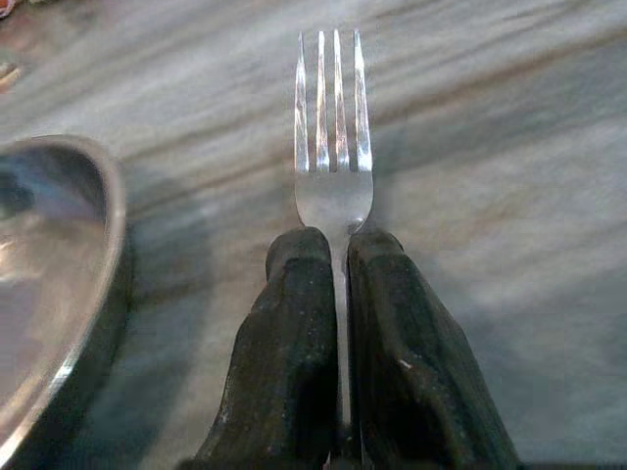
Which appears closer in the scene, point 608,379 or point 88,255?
point 608,379

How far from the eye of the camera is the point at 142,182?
159 millimetres

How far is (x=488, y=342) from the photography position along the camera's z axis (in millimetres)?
85

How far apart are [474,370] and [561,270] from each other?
0.145 feet

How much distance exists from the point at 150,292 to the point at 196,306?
19mm

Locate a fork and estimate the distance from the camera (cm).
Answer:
(334, 198), 12.3 cm

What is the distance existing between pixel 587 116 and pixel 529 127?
1.5 cm

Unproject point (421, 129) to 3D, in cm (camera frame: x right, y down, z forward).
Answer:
(3.4, -3.2, 12.9)

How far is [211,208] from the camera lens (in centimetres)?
13.7

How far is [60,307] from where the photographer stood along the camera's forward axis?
0.129m

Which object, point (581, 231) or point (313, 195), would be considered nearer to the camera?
point (581, 231)

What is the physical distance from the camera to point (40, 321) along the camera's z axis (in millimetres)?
128

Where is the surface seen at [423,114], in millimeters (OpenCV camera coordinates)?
(36, -38, 133)

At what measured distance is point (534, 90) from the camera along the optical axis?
125 millimetres

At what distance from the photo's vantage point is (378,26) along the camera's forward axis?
6.91 inches

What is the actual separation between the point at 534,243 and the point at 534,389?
3.4cm

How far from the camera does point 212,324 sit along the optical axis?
0.354 feet

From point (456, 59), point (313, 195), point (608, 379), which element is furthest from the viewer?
point (456, 59)
